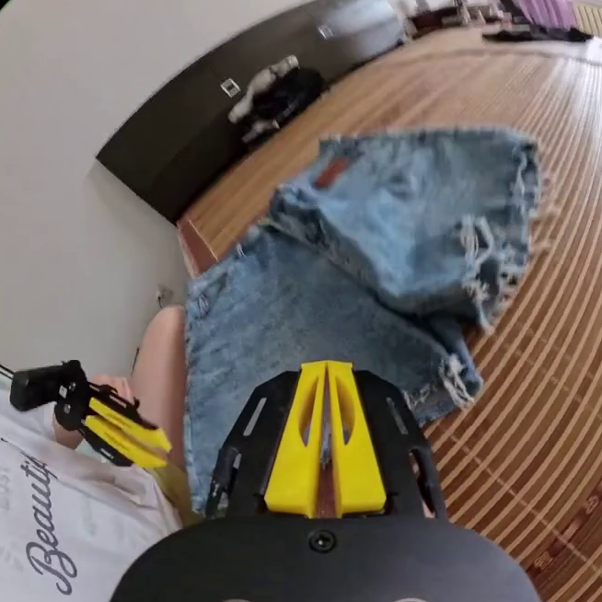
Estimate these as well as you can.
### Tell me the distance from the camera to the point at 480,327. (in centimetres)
It's 21.9 centimeters away.

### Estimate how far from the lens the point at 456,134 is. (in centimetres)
Approximately 33.2 centimeters.

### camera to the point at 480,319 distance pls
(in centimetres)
21.6 centimeters or so.

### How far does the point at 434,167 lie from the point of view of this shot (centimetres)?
Approximately 34.6 centimeters.

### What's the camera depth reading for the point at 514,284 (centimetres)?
Its depth is about 21.6 centimeters.

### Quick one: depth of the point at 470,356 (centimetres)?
Looks like 21.5 centimeters.

